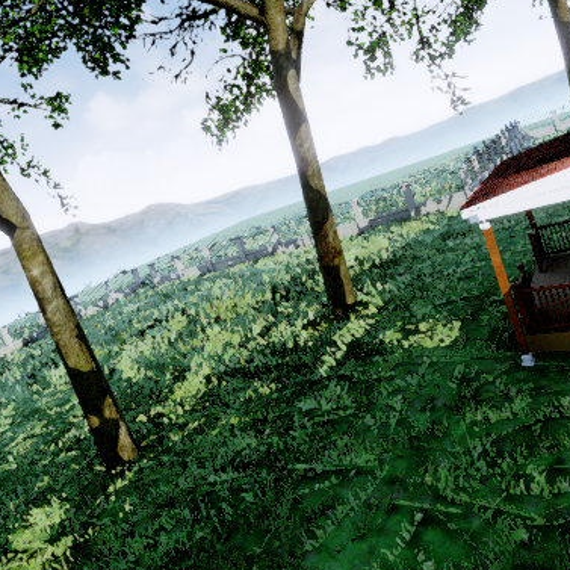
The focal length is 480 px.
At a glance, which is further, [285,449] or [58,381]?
[58,381]

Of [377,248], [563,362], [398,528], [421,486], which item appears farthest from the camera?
[377,248]

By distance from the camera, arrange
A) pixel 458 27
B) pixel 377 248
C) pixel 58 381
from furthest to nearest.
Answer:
pixel 458 27 > pixel 377 248 > pixel 58 381

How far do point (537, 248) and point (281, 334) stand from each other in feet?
25.2

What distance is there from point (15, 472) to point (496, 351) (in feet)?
40.1

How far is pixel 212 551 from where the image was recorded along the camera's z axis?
7392mm

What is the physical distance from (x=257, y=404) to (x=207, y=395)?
7.33 ft

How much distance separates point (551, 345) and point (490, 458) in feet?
11.3

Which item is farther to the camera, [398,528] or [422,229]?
[422,229]

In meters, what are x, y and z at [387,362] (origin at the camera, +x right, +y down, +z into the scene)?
(2.35, 1.76, 11.69)

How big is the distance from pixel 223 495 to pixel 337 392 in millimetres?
3542

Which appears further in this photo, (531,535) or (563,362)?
(563,362)

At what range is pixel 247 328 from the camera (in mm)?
18136

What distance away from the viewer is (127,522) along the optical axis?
351 inches

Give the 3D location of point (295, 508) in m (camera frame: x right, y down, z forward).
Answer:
(0.13, 3.42, 7.77)

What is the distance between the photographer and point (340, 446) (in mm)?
8936

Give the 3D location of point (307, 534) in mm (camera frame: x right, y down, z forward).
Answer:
(282, 3471, 7106)

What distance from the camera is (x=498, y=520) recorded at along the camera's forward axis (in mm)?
6262

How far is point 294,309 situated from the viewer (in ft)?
60.0

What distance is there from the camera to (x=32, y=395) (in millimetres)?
20400

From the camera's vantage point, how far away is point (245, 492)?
339 inches

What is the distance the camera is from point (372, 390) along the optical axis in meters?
10.6

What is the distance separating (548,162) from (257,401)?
25.9 feet
